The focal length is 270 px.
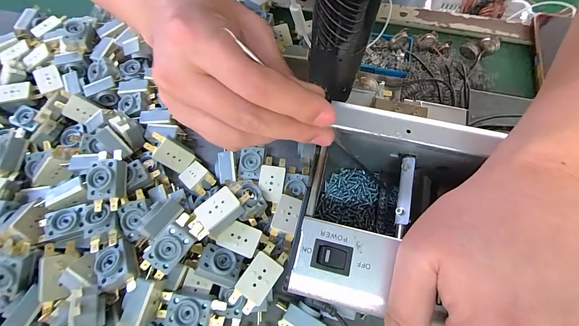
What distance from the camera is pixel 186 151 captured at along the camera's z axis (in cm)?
30.5

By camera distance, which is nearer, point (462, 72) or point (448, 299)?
point (448, 299)

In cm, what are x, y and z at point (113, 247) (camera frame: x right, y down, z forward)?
(-15.9, 7.7, 24.9)

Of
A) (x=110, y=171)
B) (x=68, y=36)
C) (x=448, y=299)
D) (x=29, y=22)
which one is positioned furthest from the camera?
(x=29, y=22)

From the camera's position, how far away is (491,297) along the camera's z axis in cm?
11.2

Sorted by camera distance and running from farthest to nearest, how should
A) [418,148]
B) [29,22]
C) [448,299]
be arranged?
[29,22], [418,148], [448,299]

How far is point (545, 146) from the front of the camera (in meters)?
0.13

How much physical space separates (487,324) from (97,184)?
0.979ft

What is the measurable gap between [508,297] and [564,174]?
62 mm

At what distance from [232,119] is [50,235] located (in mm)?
242

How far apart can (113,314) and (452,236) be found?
0.866ft

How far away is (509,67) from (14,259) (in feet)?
2.04

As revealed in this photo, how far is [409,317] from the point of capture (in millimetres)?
127

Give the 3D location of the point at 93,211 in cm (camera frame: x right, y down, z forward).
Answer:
(-18.5, 4.6, 26.0)

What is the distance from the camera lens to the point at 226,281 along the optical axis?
0.25 m

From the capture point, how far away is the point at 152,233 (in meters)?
0.24

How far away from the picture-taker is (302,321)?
0.817 ft

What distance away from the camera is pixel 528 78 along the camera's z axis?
0.39 meters

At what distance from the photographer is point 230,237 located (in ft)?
0.86

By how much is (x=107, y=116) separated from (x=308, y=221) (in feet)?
0.89

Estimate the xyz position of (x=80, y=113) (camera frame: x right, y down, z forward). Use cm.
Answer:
(-24.6, -5.8, 32.3)

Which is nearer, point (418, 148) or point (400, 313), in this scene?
point (400, 313)

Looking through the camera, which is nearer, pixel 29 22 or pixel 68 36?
pixel 68 36
